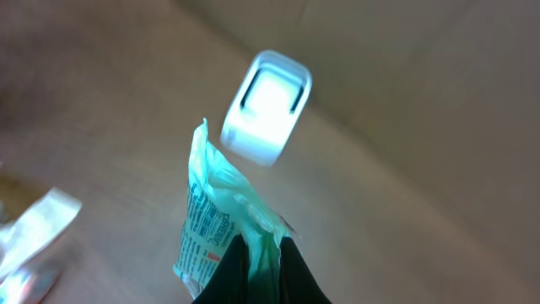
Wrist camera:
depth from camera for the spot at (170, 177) 38.5 centimeters
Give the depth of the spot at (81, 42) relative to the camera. 43.3 centimeters
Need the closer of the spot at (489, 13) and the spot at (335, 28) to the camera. The spot at (489, 13)
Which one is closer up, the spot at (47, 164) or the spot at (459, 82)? The spot at (459, 82)
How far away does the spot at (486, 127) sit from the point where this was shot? 31.7 centimeters
